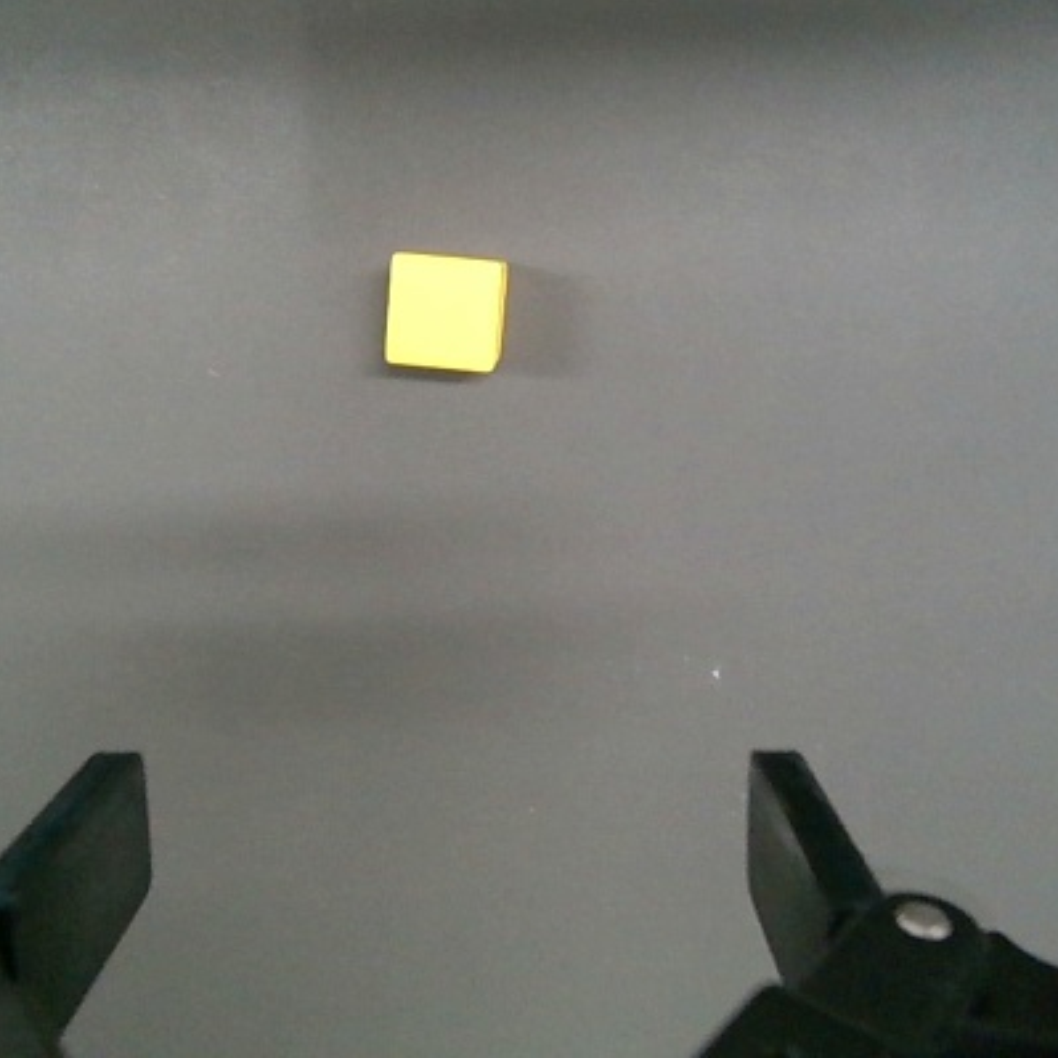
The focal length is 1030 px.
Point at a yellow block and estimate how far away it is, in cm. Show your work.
Pixel: (444, 300)
Edge pixels: (387, 308), (503, 318)
Span in the image = √((503 - 387)² + (318 - 308)²) = 116 px
Real span ≈ 5.3 cm
Depth = focal length × real span / span in the image = 1030 × 5.3 / 116 = 47.1 cm
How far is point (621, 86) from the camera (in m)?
0.49
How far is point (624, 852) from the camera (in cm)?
55.4
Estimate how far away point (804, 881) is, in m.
0.12
